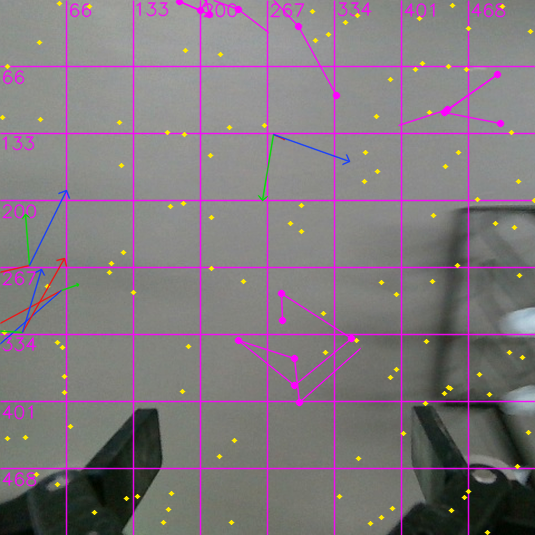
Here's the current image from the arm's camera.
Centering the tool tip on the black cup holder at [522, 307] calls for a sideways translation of 23.0 centimetres right.
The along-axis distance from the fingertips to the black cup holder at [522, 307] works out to 29.0 centimetres.
